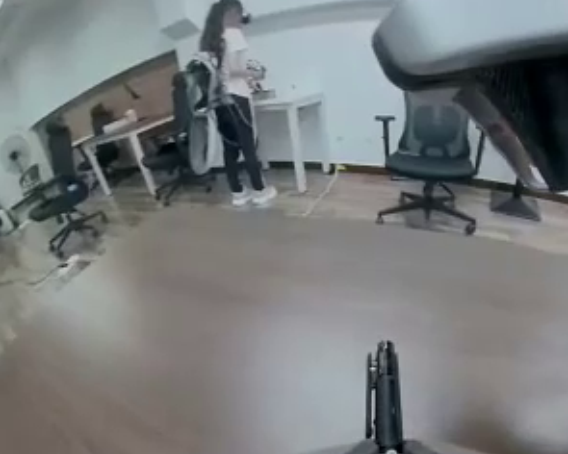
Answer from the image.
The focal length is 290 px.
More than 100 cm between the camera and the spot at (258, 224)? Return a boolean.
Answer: False
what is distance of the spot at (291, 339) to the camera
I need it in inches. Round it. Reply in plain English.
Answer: The camera sees the spot at (291, 339) at a depth of 10 in.
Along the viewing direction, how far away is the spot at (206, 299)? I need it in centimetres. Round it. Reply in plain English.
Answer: Relative to the camera, the spot at (206, 299) sits at a depth of 32 cm.
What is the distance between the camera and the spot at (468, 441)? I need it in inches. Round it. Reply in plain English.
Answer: The distance between the lens and the spot at (468, 441) is 5 in.
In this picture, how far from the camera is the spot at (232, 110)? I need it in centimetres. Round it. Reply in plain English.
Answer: From the viewpoint of this photo, the spot at (232, 110) is 211 cm away.
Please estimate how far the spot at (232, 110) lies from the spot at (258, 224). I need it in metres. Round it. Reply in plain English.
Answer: The segment joining the spot at (232, 110) and the spot at (258, 224) has a length of 1.88 m.
